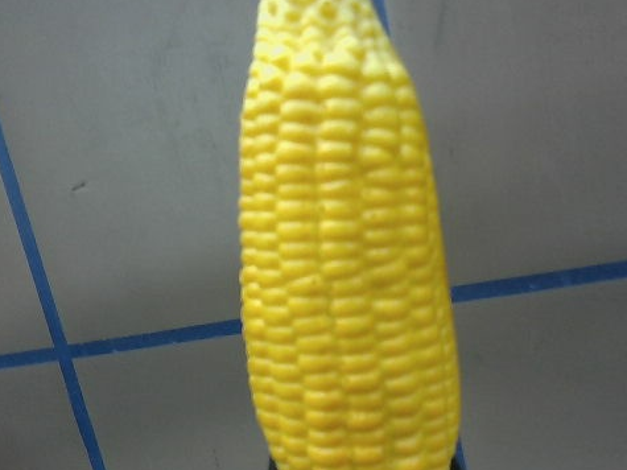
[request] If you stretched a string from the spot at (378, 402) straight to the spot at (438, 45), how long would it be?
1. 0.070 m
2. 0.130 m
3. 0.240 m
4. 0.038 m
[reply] 3
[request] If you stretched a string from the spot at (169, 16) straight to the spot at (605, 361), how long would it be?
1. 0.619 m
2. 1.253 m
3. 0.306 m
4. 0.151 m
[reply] 3
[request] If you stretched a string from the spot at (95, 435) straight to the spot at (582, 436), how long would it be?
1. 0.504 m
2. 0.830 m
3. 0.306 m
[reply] 3
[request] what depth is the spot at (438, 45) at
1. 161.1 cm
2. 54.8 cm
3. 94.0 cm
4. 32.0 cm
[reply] 4
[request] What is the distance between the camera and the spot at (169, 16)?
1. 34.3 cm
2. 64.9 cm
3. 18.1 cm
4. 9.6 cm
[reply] 1
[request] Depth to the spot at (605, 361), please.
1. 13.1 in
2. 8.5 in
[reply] 1
